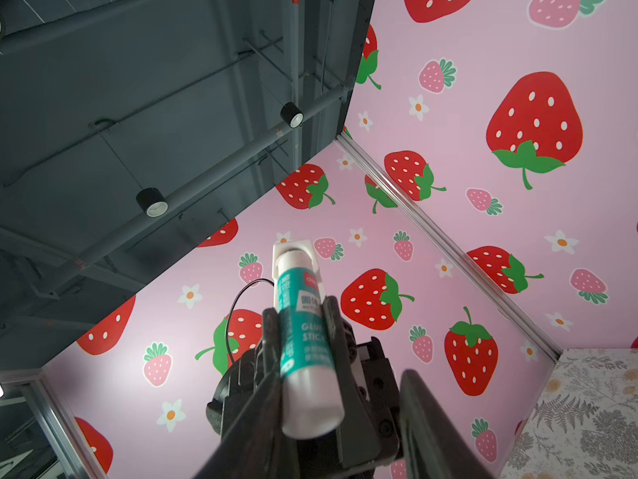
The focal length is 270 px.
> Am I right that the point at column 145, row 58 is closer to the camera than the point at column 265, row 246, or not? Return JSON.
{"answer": false}
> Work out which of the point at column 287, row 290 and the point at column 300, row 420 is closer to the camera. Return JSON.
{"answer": "point at column 300, row 420"}
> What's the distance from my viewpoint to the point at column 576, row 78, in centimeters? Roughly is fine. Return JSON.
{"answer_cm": 39}
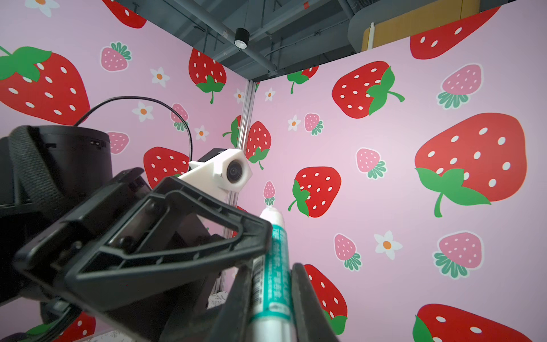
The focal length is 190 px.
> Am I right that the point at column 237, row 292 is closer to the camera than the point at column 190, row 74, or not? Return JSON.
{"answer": true}
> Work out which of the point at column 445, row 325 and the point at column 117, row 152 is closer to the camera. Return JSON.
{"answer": "point at column 445, row 325"}
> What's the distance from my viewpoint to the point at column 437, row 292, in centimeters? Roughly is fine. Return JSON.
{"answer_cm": 40}
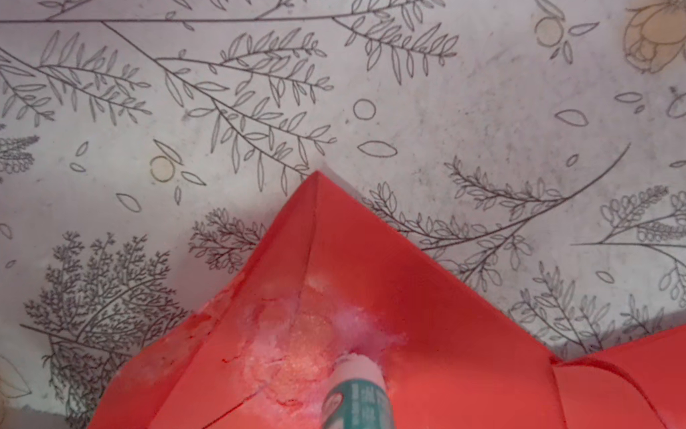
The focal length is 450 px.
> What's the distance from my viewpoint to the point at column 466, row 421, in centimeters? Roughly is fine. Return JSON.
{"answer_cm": 13}
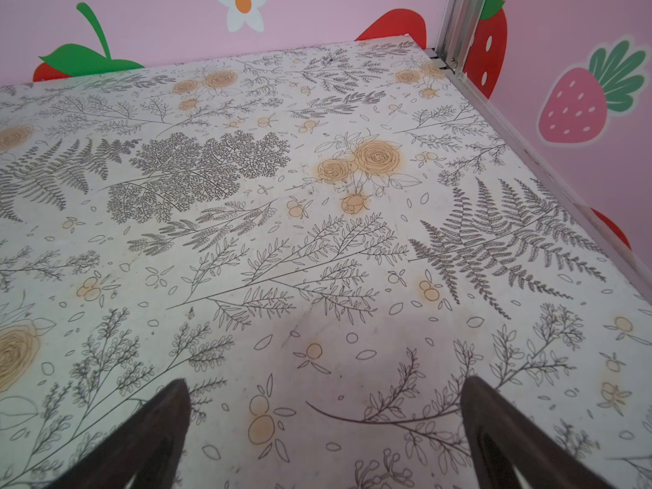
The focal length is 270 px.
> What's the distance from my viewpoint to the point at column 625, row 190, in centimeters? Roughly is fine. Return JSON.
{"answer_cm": 23}
